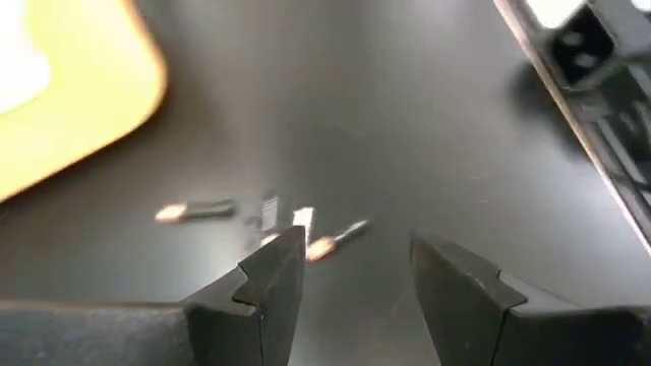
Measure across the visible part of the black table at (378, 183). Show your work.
Physical span ≈ 36.8 cm
Edge pixels: (50, 183), (602, 183)
Span in the image = 602 − 50 = 552 px
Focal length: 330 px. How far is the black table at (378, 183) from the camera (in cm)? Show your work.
Distance = focal length × physical span ÷ span in the image = 330 × 36.8 ÷ 552 = 22.0 cm
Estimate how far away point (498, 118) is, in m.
0.23
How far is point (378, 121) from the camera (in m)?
0.23
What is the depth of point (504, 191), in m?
0.21
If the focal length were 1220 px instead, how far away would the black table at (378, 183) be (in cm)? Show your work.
Distance = focal length × physical span ÷ span in the image = 1220 × 36.8 ÷ 552 = 81.3 cm
